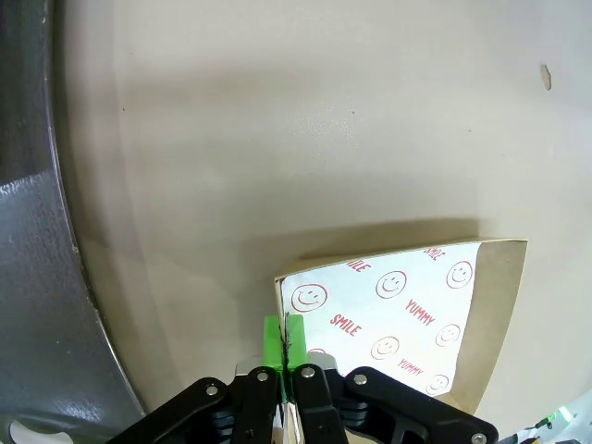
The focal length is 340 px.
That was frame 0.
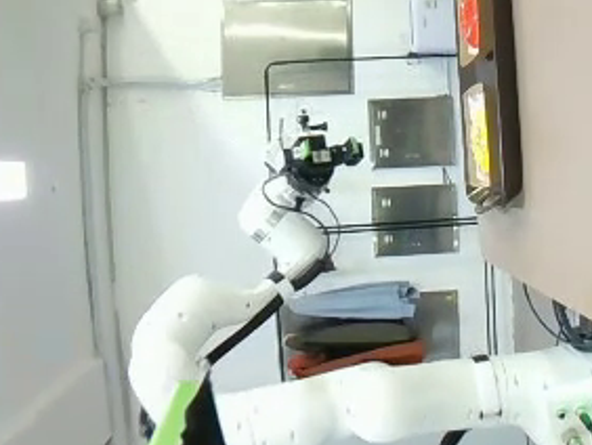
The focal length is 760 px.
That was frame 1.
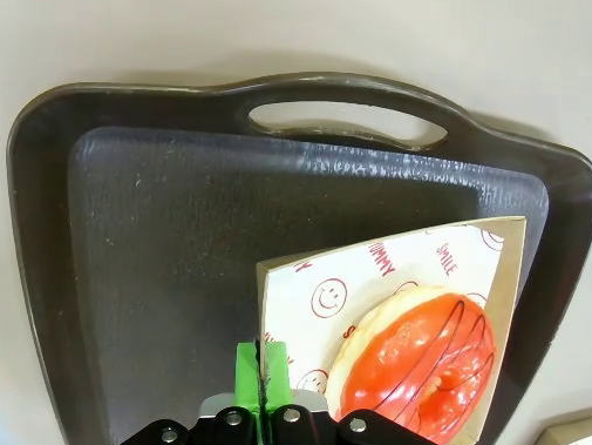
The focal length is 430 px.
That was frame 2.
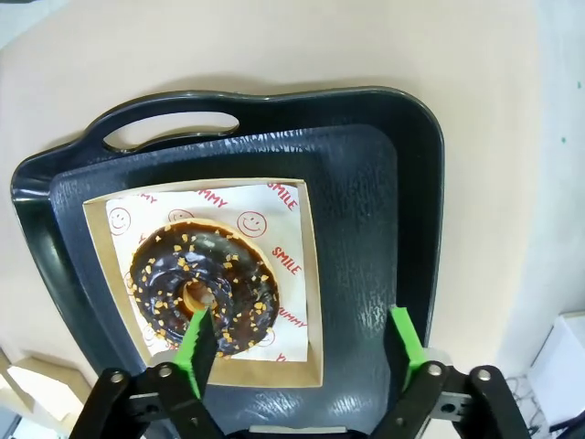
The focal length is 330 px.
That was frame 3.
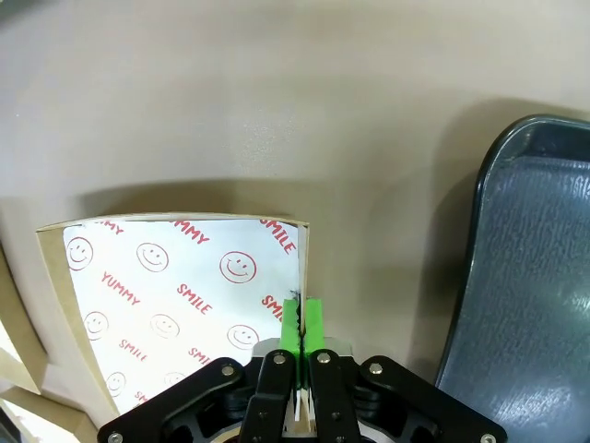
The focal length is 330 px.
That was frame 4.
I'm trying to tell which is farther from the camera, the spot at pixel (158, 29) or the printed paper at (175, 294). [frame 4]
the printed paper at (175, 294)
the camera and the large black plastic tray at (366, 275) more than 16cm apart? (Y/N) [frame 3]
Y
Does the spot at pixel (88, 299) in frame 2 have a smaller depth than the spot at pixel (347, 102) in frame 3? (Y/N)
N
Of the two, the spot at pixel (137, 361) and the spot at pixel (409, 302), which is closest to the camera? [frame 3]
the spot at pixel (409, 302)
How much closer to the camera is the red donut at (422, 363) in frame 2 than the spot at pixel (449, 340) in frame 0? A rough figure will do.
3cm
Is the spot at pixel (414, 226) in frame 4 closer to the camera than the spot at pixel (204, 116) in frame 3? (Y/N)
Y
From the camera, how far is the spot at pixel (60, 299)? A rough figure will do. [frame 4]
14cm
